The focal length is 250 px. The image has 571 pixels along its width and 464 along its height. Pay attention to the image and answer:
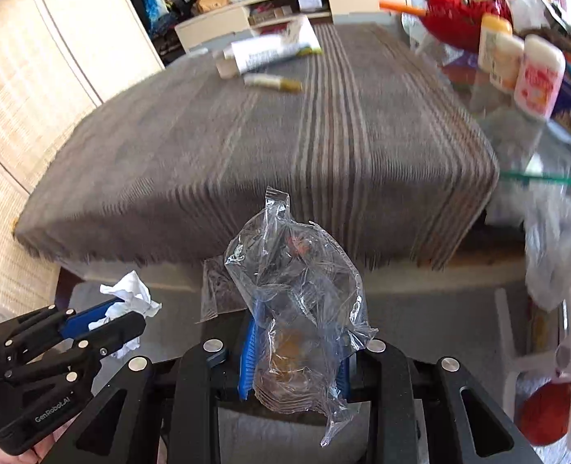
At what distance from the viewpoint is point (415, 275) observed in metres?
0.45

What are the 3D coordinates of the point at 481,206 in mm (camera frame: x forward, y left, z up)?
(169, -170, 24)

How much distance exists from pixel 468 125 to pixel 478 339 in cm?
44.3

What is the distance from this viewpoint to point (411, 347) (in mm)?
409

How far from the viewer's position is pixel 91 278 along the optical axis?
67.4cm

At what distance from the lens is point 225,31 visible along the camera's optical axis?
46.73 inches

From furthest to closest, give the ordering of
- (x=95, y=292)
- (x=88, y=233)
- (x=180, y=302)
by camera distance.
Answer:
(x=95, y=292)
(x=180, y=302)
(x=88, y=233)

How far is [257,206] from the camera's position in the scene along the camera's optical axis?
0.699ft

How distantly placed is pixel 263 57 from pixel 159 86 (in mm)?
296

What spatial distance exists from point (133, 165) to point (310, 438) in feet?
1.79

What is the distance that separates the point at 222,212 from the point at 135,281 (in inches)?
4.08

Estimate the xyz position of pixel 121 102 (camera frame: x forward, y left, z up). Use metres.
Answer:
(0.503, 0.439, 0.348)

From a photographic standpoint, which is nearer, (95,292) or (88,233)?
(88,233)

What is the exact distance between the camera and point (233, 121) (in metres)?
0.25

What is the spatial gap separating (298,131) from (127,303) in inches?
7.75

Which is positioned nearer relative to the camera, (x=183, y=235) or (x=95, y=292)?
(x=183, y=235)

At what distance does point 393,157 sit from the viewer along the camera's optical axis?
17.1cm

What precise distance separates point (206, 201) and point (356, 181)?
126 millimetres

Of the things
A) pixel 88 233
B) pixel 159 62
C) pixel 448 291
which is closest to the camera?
pixel 88 233

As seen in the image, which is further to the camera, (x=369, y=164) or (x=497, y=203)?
(x=497, y=203)

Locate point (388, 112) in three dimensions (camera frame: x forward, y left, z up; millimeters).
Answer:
(202, -95, 112)

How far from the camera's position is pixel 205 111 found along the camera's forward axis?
28.5 cm

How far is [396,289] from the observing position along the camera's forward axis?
1.454 ft
